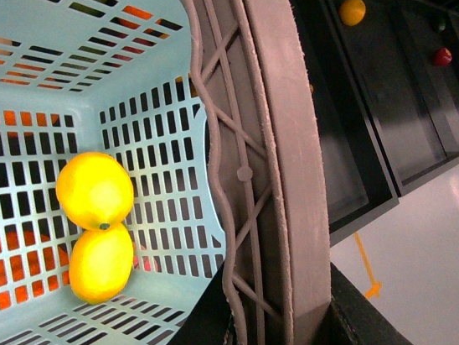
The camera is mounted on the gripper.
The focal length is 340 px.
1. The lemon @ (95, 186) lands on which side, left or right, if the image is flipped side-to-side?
right
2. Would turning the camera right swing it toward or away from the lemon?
away from
